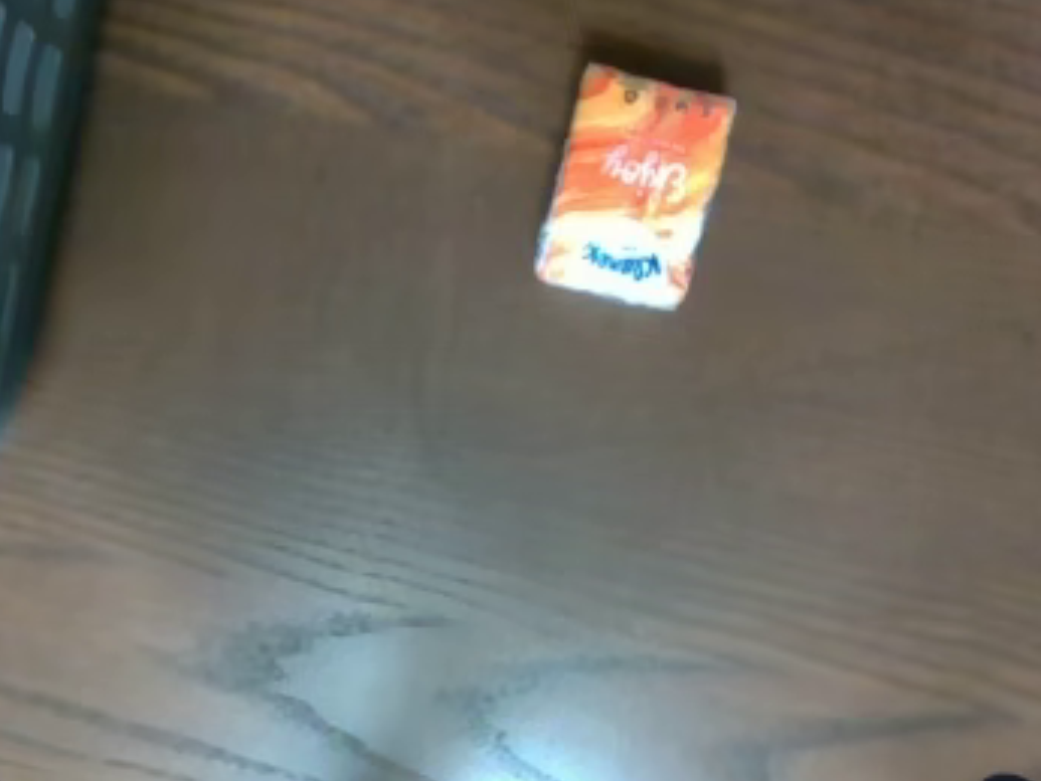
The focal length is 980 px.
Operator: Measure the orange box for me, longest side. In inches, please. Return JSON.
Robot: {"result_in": 2.9}
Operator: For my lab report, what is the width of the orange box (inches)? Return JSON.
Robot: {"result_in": 2.1}
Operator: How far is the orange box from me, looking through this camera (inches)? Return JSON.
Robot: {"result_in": 13.2}
